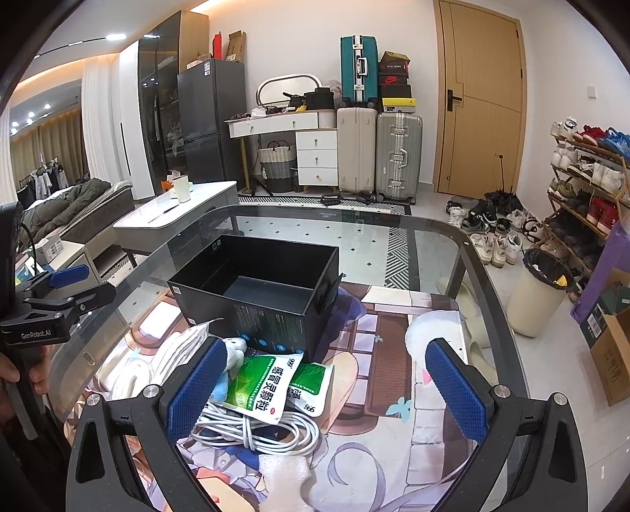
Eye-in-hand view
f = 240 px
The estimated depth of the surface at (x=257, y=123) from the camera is 1.71 meters.
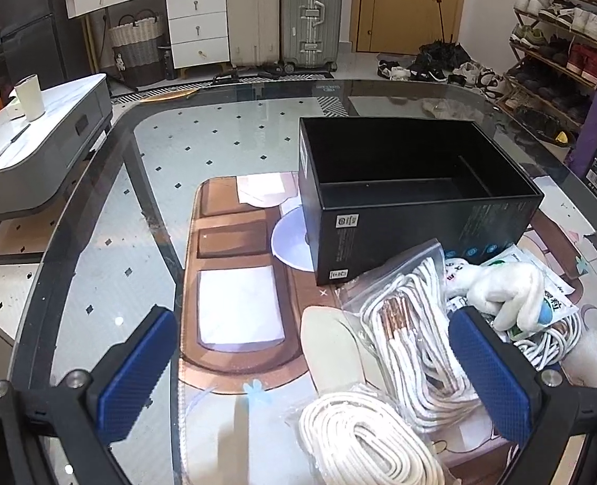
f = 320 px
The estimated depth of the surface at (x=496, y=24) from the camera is 1.54 meters.
